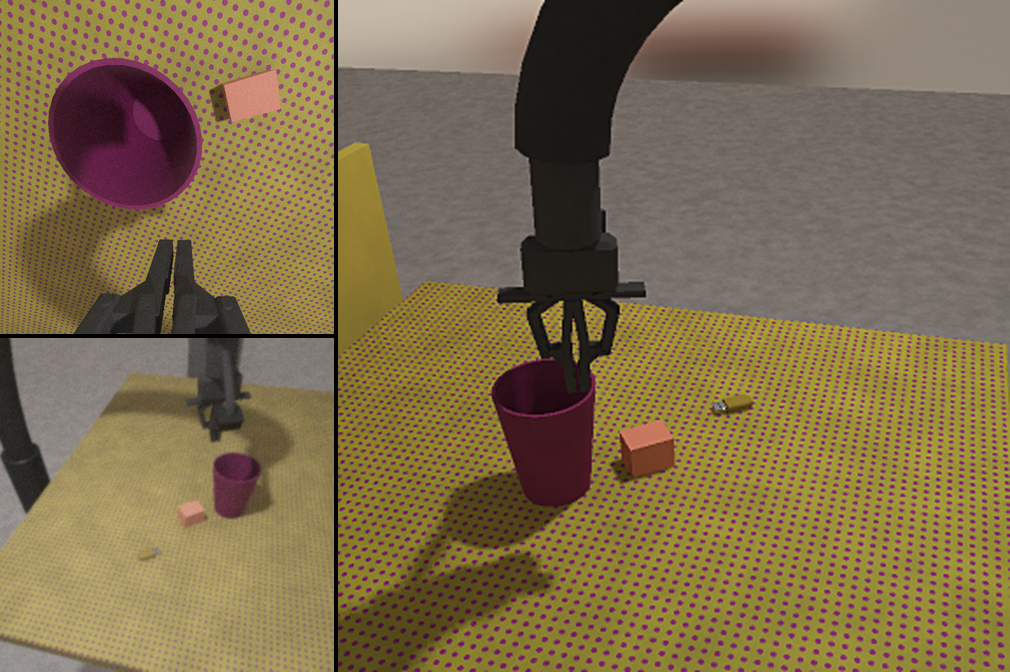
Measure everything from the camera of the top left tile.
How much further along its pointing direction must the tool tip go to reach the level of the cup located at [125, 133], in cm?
10.5 centimetres
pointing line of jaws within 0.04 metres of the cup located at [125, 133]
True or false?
false
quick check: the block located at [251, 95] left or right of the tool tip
right
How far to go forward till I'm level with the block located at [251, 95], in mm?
99 millimetres
